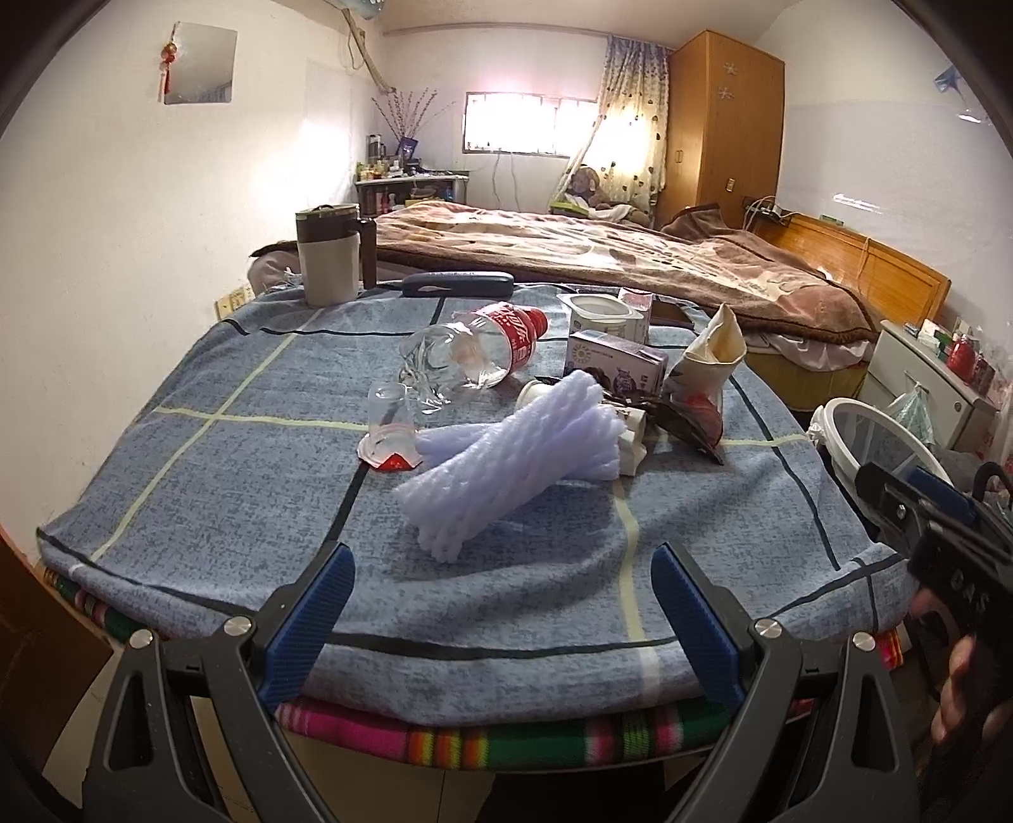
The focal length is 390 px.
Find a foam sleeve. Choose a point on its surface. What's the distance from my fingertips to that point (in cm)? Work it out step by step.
Where the fingertips would meet: at (500, 539), depth ≈ 13.1 cm
Foam sleeve: at (513, 459), depth ≈ 17.1 cm
Forward = object depth - fingertip depth = 17.1 - 13.1 = 4.0 cm
Right of the fingertips ≈ 0.6 cm
Down from the fingertips ≈ -2.5 cm
Distance = √(forward² + right² + down²) = √(4.0² + 0.6² + (-2.5)²) = 4.8 cm
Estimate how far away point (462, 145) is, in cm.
229.6
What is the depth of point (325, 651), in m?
0.12
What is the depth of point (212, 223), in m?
1.05
